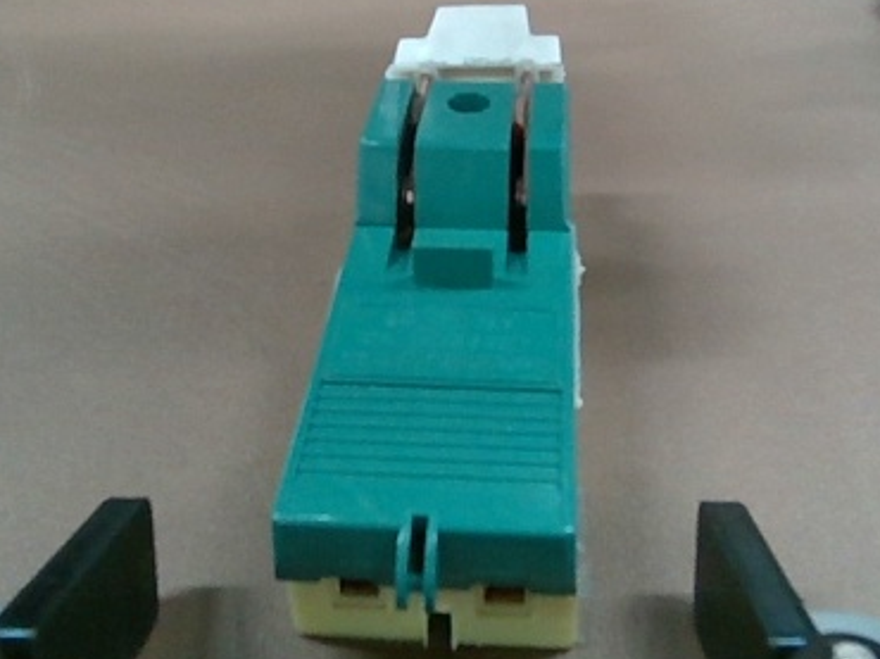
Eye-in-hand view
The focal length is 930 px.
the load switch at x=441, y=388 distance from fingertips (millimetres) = 39
